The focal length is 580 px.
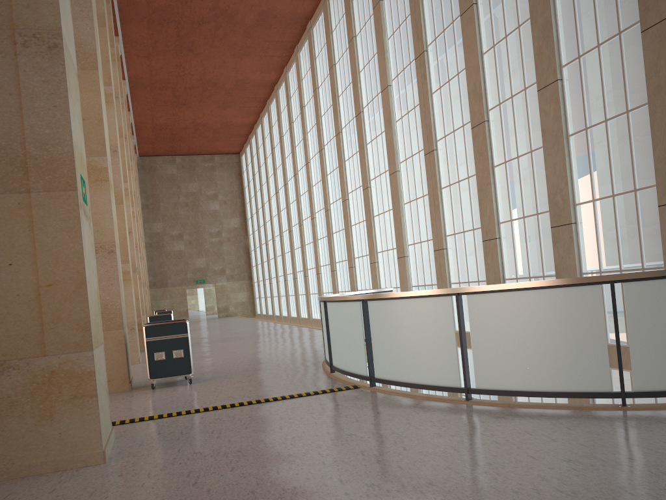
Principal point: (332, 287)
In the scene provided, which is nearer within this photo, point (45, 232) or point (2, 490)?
point (2, 490)

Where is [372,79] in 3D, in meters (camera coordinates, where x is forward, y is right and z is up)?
(25.39, 1.74, 9.17)

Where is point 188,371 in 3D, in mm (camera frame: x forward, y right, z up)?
(13688, -3426, -1987)

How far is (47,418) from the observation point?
722cm

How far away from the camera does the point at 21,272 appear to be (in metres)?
7.21

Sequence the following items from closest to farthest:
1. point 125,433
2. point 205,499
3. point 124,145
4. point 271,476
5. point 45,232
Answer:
point 205,499 < point 271,476 < point 45,232 < point 125,433 < point 124,145

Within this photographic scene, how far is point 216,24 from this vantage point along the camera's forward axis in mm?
32337

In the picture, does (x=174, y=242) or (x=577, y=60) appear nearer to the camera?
(x=577, y=60)

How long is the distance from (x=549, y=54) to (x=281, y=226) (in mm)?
32803

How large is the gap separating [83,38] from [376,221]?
50.3 feet

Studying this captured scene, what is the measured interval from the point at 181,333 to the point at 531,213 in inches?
383

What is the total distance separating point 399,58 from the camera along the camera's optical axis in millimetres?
22558

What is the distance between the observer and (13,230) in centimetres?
720

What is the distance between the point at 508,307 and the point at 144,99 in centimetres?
4105

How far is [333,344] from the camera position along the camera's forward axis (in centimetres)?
1270

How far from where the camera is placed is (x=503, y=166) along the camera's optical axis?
16665 millimetres

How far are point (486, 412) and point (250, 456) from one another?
11.0 feet

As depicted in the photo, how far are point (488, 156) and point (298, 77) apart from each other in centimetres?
2247

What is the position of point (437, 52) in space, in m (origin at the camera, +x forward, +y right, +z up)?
(19.67, 3.57, 8.04)

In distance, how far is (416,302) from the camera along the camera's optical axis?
9.54 meters

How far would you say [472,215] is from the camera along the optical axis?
18481mm

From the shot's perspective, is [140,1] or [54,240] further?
[140,1]

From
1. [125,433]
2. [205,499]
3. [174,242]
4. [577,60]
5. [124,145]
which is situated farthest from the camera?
[174,242]
